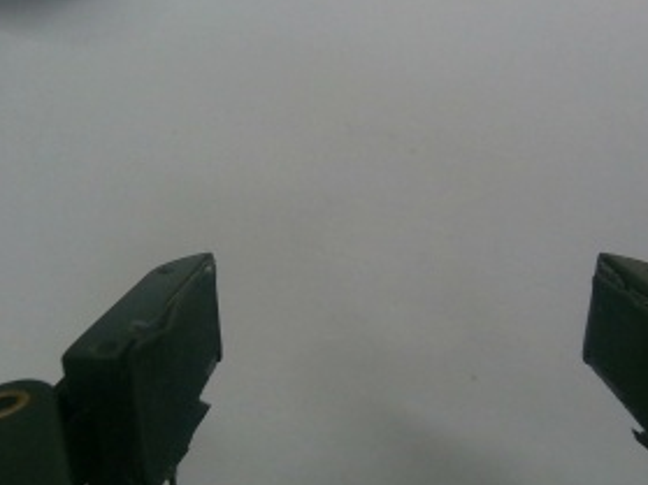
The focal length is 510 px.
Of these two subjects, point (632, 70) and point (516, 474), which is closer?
point (516, 474)

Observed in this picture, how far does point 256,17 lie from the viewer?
256mm

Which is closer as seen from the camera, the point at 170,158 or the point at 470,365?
the point at 470,365

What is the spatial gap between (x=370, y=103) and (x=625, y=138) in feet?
0.408

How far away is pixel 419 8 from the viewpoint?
0.282m

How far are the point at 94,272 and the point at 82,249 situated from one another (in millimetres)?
10

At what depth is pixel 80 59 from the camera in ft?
0.727

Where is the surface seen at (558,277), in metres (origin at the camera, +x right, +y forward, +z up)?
(0.087, 0.180, -0.013)

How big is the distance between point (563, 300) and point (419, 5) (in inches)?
7.54

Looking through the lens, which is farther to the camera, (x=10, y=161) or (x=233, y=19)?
(x=233, y=19)

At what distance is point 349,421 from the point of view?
0.465ft

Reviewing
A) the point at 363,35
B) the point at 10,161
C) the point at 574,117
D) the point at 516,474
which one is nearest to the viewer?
the point at 516,474

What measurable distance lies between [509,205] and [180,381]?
158mm

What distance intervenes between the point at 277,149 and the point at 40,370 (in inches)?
4.37

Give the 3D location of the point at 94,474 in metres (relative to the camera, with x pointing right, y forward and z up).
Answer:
(-0.030, 0.068, -0.031)

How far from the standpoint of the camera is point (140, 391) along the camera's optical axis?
0.220 ft

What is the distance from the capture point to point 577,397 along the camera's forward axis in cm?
15.2

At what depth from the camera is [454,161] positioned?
0.210 metres

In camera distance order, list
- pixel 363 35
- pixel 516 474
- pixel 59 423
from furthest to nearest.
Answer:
1. pixel 363 35
2. pixel 516 474
3. pixel 59 423

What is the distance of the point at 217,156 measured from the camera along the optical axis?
0.197 m

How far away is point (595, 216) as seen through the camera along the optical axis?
0.200 meters

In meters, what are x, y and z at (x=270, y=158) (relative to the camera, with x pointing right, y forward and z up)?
(-0.020, 0.199, 0.032)

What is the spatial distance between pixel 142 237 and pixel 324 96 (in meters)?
0.103
